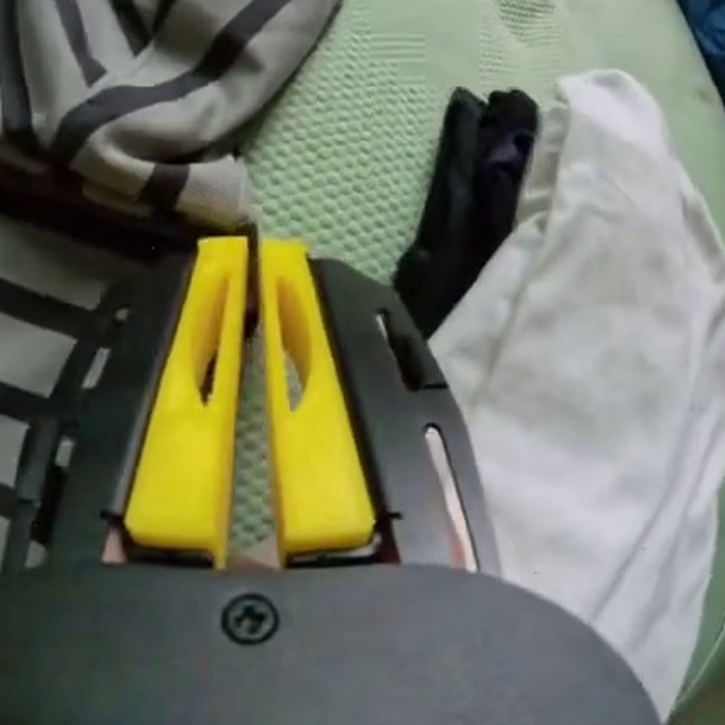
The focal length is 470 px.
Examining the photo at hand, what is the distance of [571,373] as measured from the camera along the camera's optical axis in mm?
160

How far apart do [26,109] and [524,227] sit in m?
0.198

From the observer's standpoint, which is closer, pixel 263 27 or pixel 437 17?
pixel 263 27

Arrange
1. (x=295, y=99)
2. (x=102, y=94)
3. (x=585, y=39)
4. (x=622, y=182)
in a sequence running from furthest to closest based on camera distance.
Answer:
(x=585, y=39) > (x=295, y=99) > (x=622, y=182) > (x=102, y=94)

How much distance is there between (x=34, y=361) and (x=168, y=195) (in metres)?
0.084

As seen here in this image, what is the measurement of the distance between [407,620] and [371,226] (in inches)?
7.73

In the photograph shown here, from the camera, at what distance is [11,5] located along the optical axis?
0.433 feet

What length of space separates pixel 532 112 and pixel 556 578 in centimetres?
20.9

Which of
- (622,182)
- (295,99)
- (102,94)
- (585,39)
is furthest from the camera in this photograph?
(585,39)

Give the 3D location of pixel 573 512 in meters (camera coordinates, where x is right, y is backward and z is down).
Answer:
(0.071, -0.151, 0.051)

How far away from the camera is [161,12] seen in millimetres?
153

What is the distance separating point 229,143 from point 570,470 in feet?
0.605

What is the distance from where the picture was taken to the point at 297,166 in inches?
8.27

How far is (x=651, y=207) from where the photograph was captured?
0.168 metres

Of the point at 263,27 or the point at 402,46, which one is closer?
the point at 263,27

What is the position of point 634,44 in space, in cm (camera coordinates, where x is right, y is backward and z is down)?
(39.4, -49.6, -39.5)

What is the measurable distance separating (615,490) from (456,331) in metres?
0.081

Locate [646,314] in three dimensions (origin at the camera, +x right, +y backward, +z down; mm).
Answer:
(108, -165, -13)

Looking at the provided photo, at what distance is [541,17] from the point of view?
37.6cm

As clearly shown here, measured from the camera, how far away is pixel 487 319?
0.167 metres

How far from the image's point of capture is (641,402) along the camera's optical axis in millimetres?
162

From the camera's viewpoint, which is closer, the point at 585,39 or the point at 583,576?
the point at 583,576

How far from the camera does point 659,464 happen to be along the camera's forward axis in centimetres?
16.2
